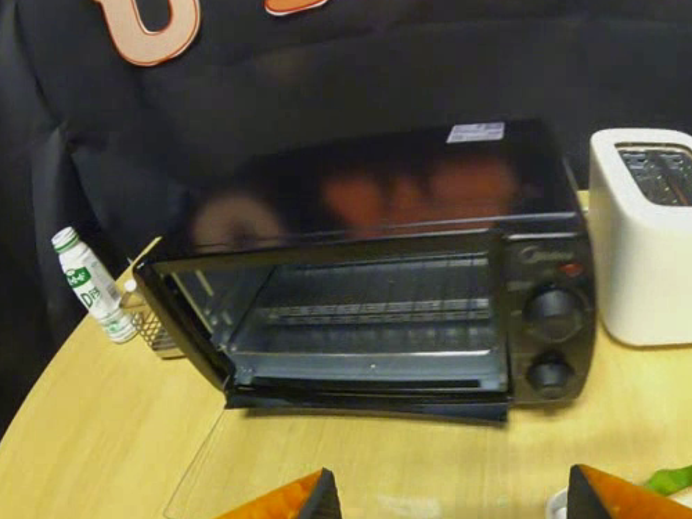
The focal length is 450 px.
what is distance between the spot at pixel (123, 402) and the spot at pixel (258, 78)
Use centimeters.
~58.9 centimetres
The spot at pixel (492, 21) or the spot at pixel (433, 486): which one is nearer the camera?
It looks like the spot at pixel (433, 486) is nearer.
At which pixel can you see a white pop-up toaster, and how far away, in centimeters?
(666, 249), 27.0 centimetres
